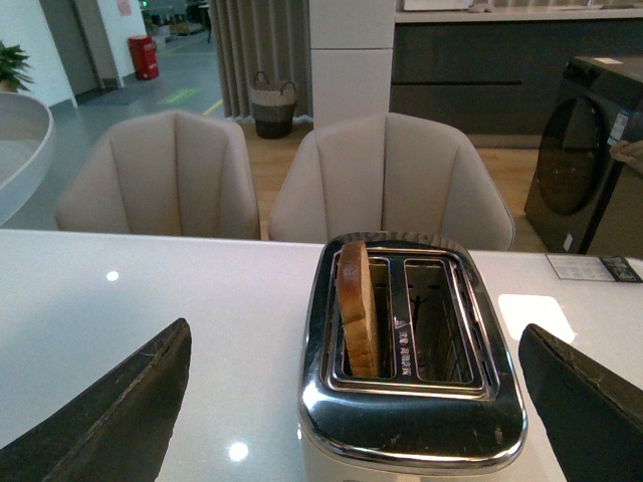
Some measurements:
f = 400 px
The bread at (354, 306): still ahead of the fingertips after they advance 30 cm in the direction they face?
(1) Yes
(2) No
(2)
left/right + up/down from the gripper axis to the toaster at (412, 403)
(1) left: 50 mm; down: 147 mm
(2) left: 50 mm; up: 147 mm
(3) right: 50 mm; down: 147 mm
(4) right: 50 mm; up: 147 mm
(3)
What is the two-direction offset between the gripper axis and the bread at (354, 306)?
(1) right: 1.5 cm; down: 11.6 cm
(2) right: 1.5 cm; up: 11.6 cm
(1)
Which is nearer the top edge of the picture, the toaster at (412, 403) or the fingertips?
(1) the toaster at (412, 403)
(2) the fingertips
(2)
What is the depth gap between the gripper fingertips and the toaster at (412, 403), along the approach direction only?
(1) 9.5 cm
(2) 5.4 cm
(1)
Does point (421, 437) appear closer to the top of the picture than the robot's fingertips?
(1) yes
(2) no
(2)
